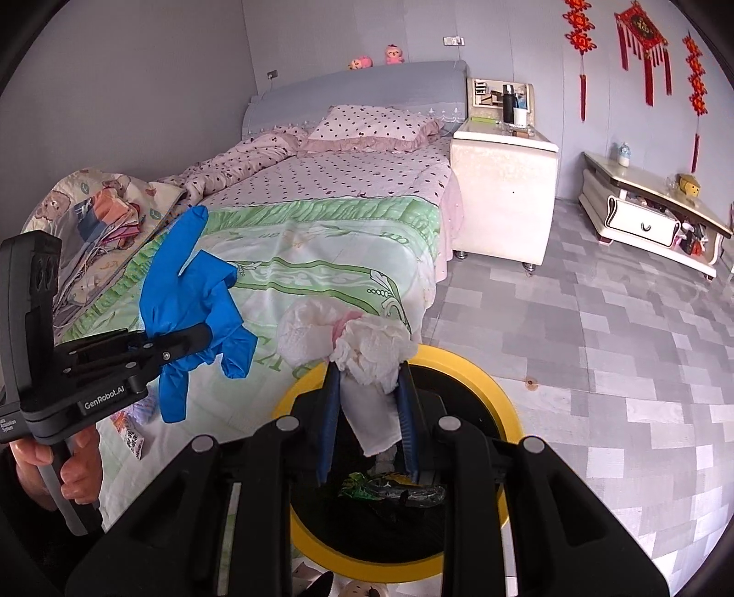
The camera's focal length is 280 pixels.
Which one is closer up, the spot at pixel <477, 313> or the spot at pixel <567, 480>? Answer in JSON.
Answer:
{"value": "spot at pixel <567, 480>"}
Could you estimate how far the spot at pixel <147, 402> is from the camera, in m? Answer in JSON.
Answer:
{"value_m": 0.320}
How far from the spot at pixel <477, 313> is the spot at pixel <176, 177>, in m? Answer in JSON.
Answer:
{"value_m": 1.793}
Find the real distance, not the image one, between the spot at pixel <567, 480> and the spot at pixel <522, 406>. (Unit: m) Answer in JSON.
Answer:
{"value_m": 0.833}
Depth to the spot at pixel <522, 406>, please. (Unit: m) Answer in JSON.
Answer:
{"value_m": 0.714}
Quick one: depth of the spot at pixel <430, 267>, in m? Answer in JSON.
Answer:
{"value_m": 0.679}
